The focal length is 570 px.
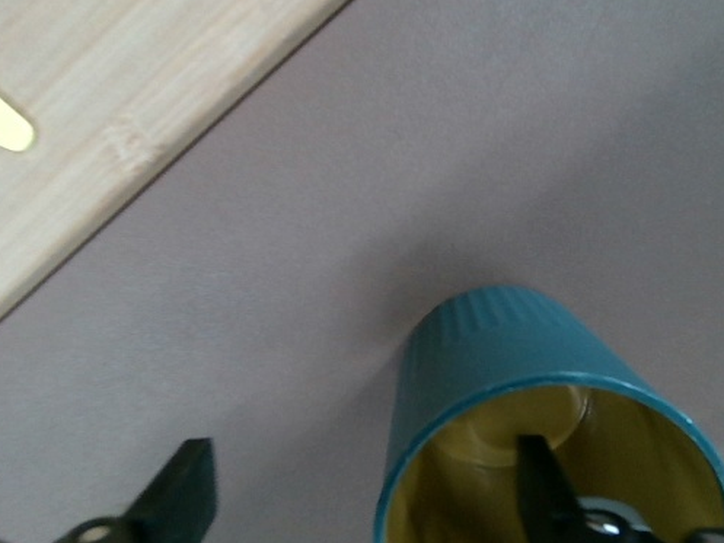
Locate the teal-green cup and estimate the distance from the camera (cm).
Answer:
[507, 367], 13.2 cm

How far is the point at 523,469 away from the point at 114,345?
16.5 cm

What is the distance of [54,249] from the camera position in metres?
0.215

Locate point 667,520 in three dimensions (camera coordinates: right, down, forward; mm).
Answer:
(83, 68, 150)

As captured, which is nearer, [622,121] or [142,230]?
[622,121]

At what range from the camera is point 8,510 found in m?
0.249

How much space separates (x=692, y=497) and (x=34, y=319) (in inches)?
9.26

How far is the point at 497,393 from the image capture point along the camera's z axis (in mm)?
125

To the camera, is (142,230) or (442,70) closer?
(442,70)

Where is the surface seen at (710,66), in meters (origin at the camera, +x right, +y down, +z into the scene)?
(0.123, -0.072, 0.186)

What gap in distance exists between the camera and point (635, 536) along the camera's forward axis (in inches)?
4.04

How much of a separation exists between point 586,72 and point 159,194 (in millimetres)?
162

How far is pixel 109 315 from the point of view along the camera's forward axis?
227 mm

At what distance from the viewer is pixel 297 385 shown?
225mm

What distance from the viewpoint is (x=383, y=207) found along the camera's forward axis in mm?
208

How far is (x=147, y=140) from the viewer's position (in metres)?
0.199

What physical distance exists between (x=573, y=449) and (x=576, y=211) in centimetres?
8.8

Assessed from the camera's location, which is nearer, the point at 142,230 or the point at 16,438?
the point at 142,230
